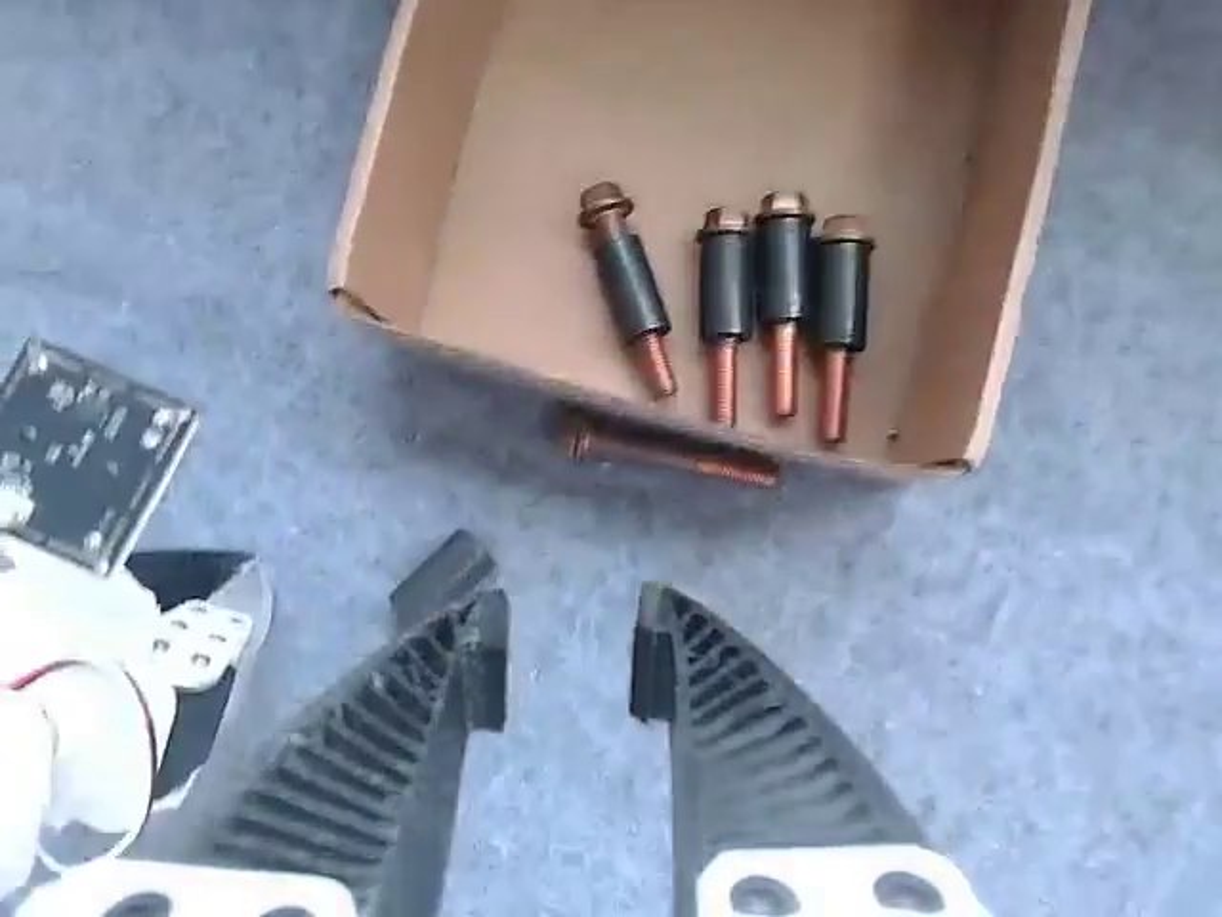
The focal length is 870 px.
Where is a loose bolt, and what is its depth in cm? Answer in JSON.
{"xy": [671, 453], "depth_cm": 29.5}
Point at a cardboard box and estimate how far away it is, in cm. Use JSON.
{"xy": [554, 98], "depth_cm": 31.3}
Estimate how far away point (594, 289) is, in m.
0.308
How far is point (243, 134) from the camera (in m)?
0.339
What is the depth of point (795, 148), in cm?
30.2
